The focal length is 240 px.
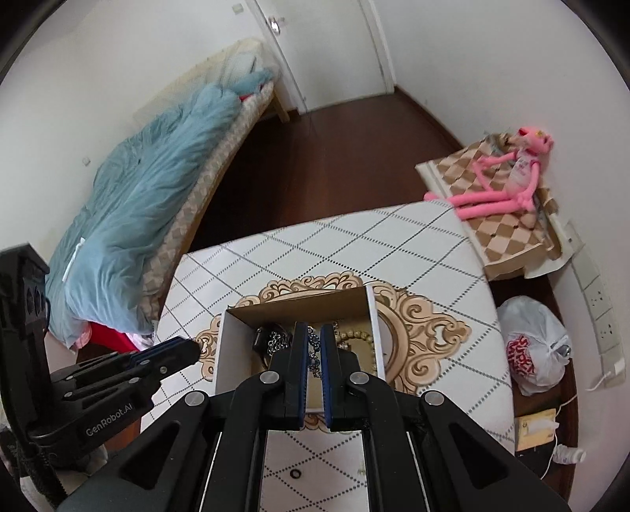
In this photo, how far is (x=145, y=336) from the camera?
0.474m

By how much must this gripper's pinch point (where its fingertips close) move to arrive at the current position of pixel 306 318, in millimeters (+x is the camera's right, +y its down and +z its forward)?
(-10, 27, 168)

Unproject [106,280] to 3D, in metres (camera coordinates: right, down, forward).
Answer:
(-0.463, 0.027, 0.396)

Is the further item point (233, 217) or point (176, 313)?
point (233, 217)

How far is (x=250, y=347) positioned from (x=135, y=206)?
53.1cm

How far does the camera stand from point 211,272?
441 mm

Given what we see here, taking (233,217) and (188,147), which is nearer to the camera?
(188,147)

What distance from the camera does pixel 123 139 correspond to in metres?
1.751

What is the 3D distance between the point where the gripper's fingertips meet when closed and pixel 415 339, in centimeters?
18.2

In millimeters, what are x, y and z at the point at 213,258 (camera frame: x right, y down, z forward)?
(-201, -20, 463)

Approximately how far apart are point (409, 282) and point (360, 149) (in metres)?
1.257

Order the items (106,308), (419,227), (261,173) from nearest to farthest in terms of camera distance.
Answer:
(419,227) → (106,308) → (261,173)

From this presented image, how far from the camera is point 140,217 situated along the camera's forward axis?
515 millimetres

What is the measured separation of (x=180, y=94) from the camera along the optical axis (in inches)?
61.29

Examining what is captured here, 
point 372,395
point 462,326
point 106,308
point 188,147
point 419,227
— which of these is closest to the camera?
point 372,395

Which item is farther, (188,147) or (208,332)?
(188,147)

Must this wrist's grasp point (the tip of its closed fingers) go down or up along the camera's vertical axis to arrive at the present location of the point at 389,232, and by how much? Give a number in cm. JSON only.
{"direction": "up", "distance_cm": 9.0}

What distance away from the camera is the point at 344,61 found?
60.16 inches

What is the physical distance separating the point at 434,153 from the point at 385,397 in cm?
140.0

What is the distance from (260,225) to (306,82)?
1561mm

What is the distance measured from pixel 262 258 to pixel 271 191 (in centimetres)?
103.4

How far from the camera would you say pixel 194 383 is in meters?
0.317

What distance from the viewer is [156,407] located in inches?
12.14

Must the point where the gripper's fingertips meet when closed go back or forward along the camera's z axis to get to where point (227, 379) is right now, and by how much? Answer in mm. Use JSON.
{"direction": "forward", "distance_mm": 121}

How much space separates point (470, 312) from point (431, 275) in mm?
73

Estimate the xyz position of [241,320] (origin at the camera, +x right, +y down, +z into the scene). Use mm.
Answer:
(-95, 69, 305)

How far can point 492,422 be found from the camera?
168 millimetres
